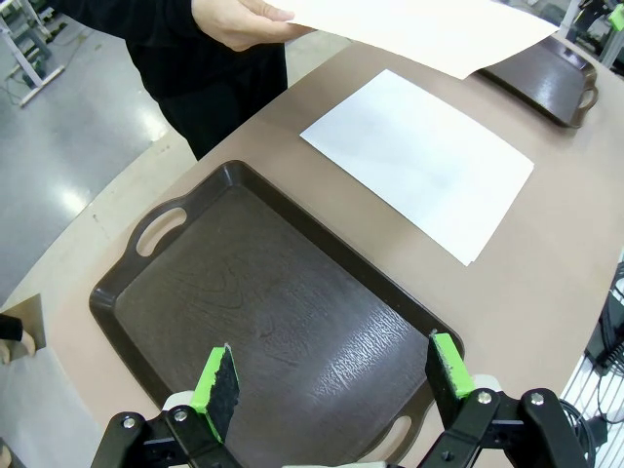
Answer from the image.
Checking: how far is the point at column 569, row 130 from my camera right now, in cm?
49.9 centimetres
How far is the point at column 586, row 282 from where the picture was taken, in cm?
39.1 centimetres
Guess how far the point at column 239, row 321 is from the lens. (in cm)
39.9 centimetres
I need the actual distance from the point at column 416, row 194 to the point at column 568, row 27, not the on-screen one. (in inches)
76.4 inches
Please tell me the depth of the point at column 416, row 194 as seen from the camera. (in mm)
458 millimetres
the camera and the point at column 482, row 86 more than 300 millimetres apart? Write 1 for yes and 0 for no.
1
